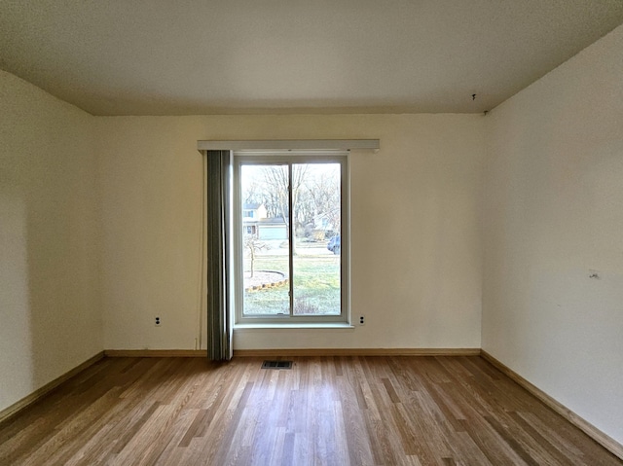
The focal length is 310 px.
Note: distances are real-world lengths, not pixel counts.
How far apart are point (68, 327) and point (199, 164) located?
1.94 metres

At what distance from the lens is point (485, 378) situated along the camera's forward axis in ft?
9.00

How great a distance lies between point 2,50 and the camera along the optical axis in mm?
1962

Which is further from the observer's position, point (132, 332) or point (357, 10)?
point (132, 332)

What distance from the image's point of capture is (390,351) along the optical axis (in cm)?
325

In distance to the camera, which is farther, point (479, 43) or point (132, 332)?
point (132, 332)

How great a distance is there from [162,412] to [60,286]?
1.48m

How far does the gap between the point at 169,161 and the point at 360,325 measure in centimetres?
265

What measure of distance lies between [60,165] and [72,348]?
5.52 feet

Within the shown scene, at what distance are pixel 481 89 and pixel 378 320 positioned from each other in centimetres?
237

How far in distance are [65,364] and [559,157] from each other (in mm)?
4428

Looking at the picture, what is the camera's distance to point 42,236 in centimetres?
253

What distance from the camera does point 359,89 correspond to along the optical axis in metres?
2.59

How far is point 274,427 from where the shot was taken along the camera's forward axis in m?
2.08

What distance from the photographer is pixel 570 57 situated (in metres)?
2.10

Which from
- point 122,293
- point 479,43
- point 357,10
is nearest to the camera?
point 357,10

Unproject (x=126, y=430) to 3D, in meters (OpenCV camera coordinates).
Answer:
(-1.25, 1.34, 2.06)

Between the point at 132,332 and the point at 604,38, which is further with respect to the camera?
the point at 132,332

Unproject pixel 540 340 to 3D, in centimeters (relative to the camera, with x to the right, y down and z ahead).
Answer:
(182, 85, 242)

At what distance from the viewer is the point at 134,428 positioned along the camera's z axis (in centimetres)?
208

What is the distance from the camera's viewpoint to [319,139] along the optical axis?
10.4 ft

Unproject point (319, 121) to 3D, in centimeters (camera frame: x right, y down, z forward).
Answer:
(9, -117, 320)

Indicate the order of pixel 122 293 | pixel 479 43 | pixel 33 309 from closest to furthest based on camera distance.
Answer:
pixel 479 43 → pixel 33 309 → pixel 122 293
